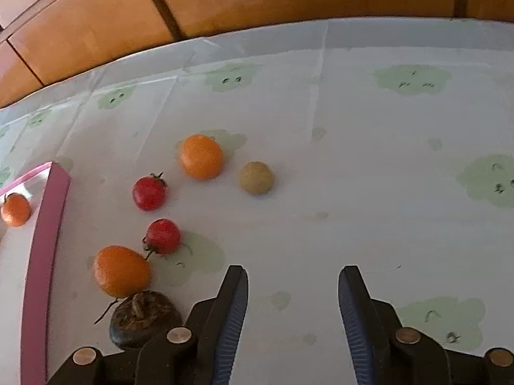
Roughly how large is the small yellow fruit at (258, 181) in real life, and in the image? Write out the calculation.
Actual size ≈ 2.5 cm
Endpoints: (244, 166), (268, 191)
Apparent size = √((268 - 244)² + (191 - 166)²) = 35 px
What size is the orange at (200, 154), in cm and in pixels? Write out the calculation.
Actual size ≈ 3.6 cm
Endpoints: (200, 134), (200, 180)
Apparent size = 180 - 134 = 46 px
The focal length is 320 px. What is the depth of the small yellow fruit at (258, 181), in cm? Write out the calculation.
Depth = focal length · actual size / apparent size = 320 · 2.5 / 35 = 22.9 cm
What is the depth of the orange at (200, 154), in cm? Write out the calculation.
Depth = focal length · actual size / apparent size = 320 · 3.6 / 46 = 25.0 cm
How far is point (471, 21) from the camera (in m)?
0.290
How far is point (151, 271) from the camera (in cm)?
21.9
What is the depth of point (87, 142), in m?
0.321
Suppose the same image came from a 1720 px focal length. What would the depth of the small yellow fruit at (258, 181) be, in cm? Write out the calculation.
Depth = focal length · actual size / apparent size = 1720 · 2.5 / 35 = 122.9 cm
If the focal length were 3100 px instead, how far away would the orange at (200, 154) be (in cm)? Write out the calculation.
Depth = focal length · actual size / apparent size = 3100 · 3.6 / 46 = 242.6 cm
